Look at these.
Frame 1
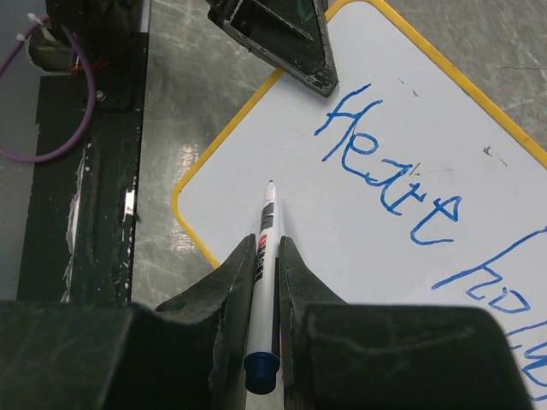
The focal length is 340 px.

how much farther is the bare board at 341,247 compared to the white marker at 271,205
The depth of the bare board at 341,247 exceeds that of the white marker at 271,205 by 6.3 cm.
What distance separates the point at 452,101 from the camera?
In camera coordinates, the point at 452,101 has a depth of 20.2 cm.
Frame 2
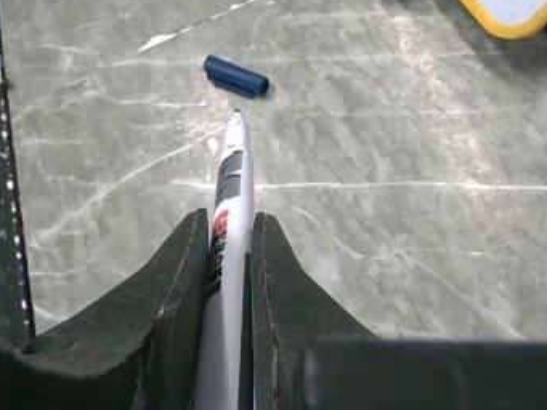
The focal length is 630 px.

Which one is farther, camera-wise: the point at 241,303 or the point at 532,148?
Given the point at 241,303 and the point at 532,148, the farther one from the lens is the point at 532,148.
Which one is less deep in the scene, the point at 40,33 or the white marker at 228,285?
In the depth comparison of the point at 40,33 and the white marker at 228,285, the closer one is the white marker at 228,285.
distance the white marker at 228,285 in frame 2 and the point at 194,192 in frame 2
Straight-line distance, the white marker at 228,285 in frame 2 to the point at 194,192 in frame 2: 24.2 cm.
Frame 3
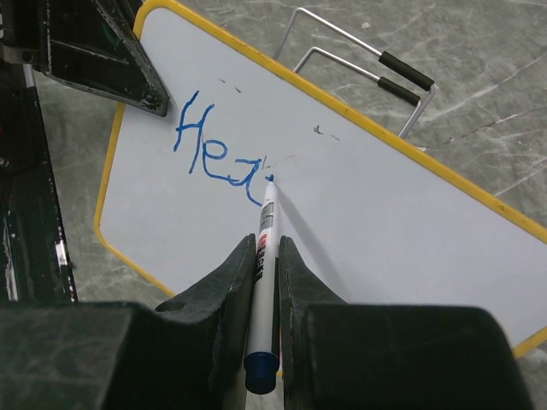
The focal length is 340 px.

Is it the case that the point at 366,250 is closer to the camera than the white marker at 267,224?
nope
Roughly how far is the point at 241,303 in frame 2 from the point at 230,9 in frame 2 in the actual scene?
The estimated distance from the point at 230,9 in frame 2 to the point at 241,303 in frame 2 is 30.5 cm.
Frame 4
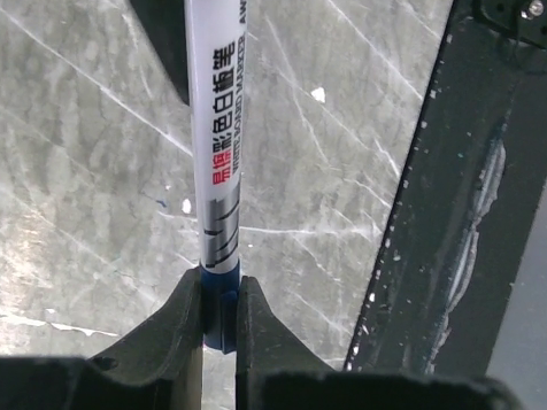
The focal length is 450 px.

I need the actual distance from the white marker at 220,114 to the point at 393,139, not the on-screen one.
The straight-line distance between the white marker at 220,114 and the point at 393,139 is 24.0 cm.
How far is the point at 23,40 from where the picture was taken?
The camera sees the point at 23,40 at a depth of 22.8 cm.
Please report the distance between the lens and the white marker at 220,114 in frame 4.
From where the picture was taken, the white marker at 220,114 in frame 4 is about 8.2 cm away.
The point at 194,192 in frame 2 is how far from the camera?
The distance between the camera and the point at 194,192 in frame 2 comes out to 36.3 cm.
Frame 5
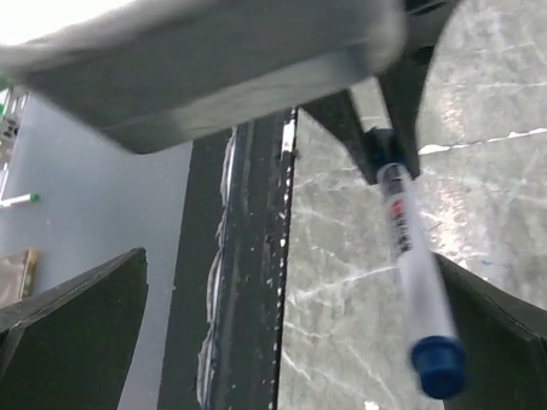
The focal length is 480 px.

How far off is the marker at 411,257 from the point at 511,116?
The estimated distance from the marker at 411,257 to the point at 511,116 is 23.4 cm.
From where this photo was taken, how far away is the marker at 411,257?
As far as I can tell, the marker at 411,257 is 11.7 cm from the camera.
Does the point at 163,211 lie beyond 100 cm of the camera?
nope
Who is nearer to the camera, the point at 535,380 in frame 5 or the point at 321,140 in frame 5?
Of the point at 535,380 in frame 5 and the point at 321,140 in frame 5, the one in front from the camera's view is the point at 535,380 in frame 5.
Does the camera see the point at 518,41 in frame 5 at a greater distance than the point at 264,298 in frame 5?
nope
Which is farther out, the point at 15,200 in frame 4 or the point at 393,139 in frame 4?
Of the point at 15,200 in frame 4 and the point at 393,139 in frame 4, the camera is farther from the point at 393,139 in frame 4.
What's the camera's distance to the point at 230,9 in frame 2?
The point at 230,9 in frame 2 appears at a camera distance of 39.0 cm.
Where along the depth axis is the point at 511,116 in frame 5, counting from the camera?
Looking through the camera, the point at 511,116 in frame 5 is about 30.3 cm away.
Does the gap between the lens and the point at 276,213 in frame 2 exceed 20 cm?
yep
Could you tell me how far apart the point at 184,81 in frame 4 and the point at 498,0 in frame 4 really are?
The real-world distance between the point at 184,81 in frame 4 and the point at 498,0 in frame 4 is approximately 29.1 cm.
